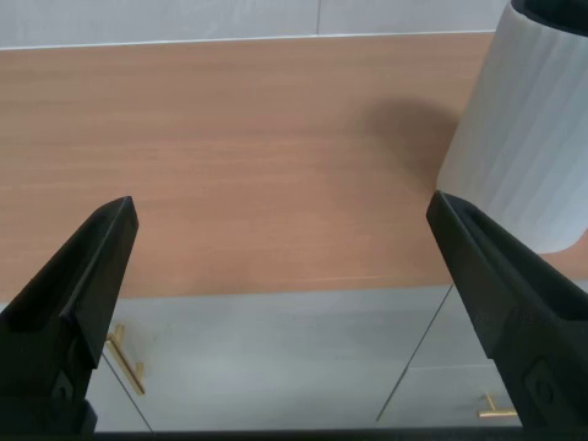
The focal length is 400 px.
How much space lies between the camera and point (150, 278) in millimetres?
337

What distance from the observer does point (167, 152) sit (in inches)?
18.53

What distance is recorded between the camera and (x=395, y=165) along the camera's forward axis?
0.48 metres

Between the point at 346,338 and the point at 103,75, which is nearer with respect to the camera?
the point at 346,338

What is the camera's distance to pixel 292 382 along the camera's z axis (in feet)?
1.85

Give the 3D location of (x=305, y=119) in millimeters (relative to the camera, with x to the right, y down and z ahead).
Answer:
(14, -139, 545)

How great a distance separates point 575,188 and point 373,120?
0.883 ft

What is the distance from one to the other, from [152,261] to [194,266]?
3.9 centimetres

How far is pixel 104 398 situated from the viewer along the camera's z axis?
0.55 m

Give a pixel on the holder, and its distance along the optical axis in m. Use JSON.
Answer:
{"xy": [562, 135], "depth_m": 0.317}

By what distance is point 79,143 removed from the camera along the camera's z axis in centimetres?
47.3

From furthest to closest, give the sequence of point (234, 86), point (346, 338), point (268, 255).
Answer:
point (234, 86)
point (346, 338)
point (268, 255)

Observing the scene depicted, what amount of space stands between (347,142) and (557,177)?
0.771 feet

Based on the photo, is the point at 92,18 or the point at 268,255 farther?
the point at 92,18

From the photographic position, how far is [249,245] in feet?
1.22

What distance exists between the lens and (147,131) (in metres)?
0.50

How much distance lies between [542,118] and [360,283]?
0.19 metres

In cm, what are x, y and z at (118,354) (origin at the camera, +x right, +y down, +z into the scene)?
(-19.8, 15.1, 42.0)
